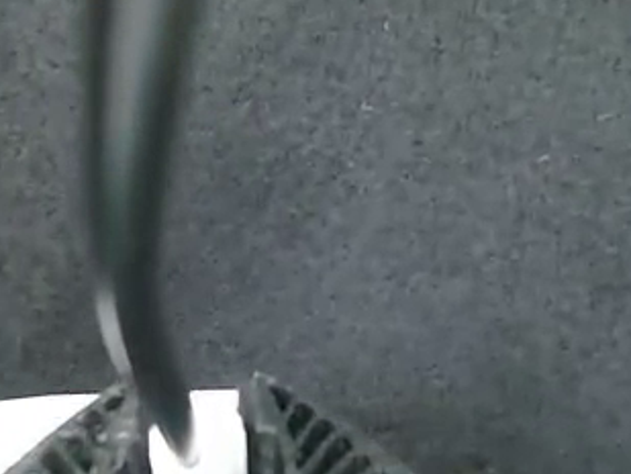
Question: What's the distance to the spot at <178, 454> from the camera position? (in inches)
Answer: The camera is 4.7 in from the spot at <178, 454>.

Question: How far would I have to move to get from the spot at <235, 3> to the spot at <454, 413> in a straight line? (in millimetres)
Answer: approx 72 mm

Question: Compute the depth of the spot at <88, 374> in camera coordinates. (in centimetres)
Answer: That's 13.7 cm.

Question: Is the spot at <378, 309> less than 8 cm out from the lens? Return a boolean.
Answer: false

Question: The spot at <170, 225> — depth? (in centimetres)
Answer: Approximately 14.1 cm.

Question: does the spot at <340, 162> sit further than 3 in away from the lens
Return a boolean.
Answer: true

